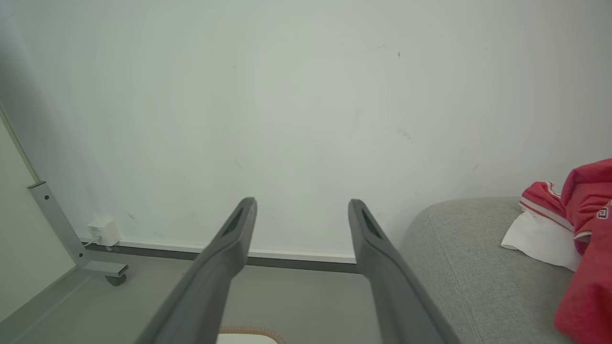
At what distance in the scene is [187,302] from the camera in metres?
0.061

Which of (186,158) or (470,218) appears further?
(186,158)

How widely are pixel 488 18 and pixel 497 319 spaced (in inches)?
19.85

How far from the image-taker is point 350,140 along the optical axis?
1.828ft

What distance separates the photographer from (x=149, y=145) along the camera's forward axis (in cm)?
68.4

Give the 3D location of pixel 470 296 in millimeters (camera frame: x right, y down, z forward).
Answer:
(198, 124, 266)

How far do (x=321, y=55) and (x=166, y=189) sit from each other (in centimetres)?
61.7

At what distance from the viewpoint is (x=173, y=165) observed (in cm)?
69.8

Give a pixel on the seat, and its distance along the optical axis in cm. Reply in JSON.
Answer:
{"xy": [468, 272], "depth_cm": 29.1}

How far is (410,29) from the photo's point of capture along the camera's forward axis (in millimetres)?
436

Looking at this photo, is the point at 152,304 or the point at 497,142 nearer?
the point at 497,142

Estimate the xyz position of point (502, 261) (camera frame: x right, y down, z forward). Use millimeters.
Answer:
(251, 87, 281)

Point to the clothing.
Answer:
(581, 215)

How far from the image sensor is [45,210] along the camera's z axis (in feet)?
2.236

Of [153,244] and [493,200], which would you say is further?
[153,244]

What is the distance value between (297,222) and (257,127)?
297 millimetres

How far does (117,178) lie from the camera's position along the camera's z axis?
0.772 metres

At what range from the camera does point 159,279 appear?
0.806m

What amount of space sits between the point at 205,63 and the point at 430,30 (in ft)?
1.604
